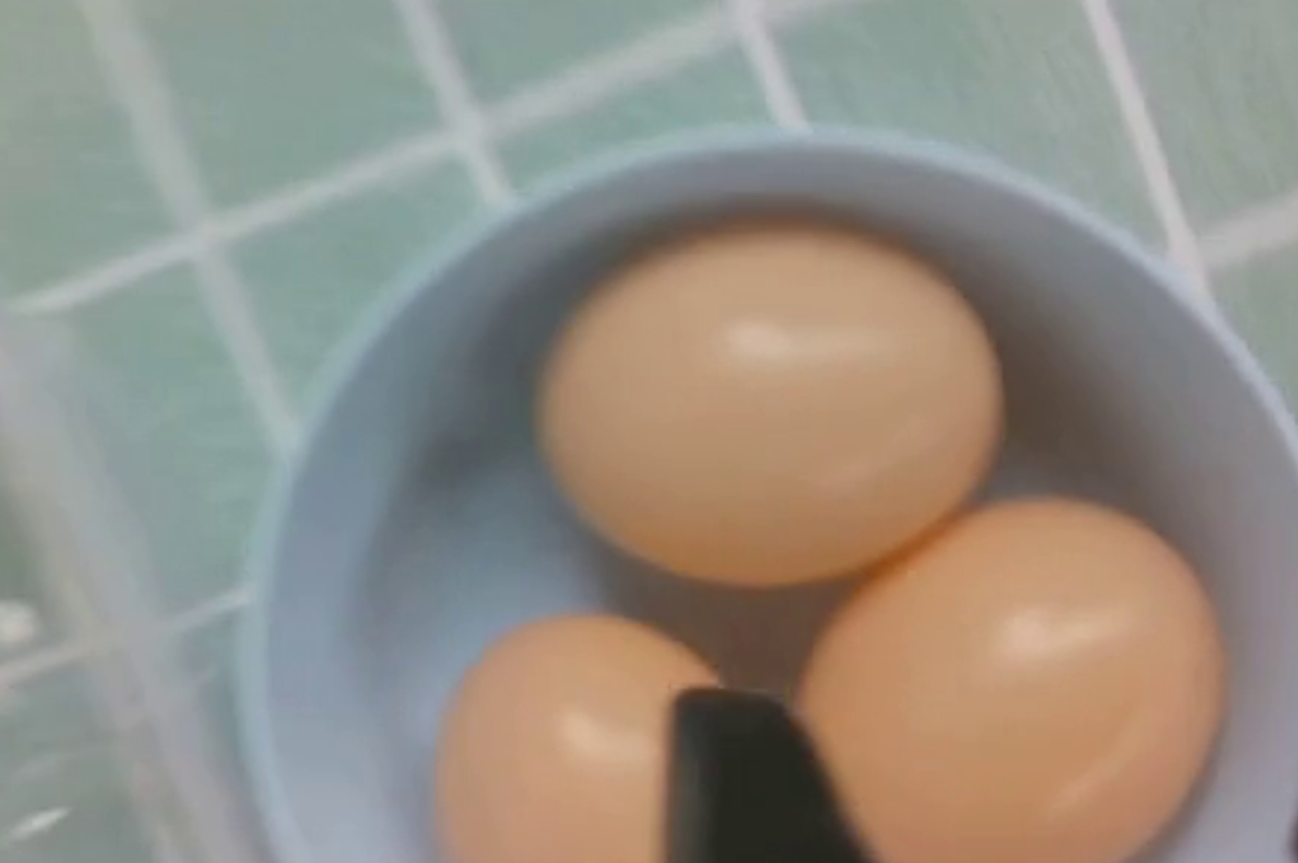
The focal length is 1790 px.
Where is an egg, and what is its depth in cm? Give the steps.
Location: (1009, 701)
Edges: (926, 545), (1127, 859)
Span in the image = √((1127 − 926)² + (859 − 545)²) = 373 px
Real span ≈ 4.4 cm
Depth = focal length × real span / span in the image = 1790 × 4.4 / 373 = 21.1 cm
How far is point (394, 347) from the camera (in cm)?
23.3
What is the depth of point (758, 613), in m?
0.242
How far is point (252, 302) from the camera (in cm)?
25.3
